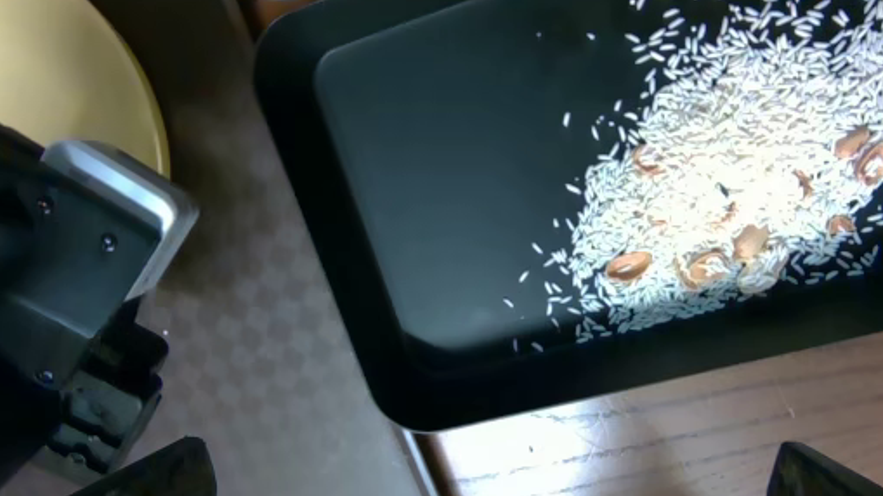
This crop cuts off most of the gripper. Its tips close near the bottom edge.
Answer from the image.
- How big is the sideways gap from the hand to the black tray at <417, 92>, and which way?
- 32 millimeters left
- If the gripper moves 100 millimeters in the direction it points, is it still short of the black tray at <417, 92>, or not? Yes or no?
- yes
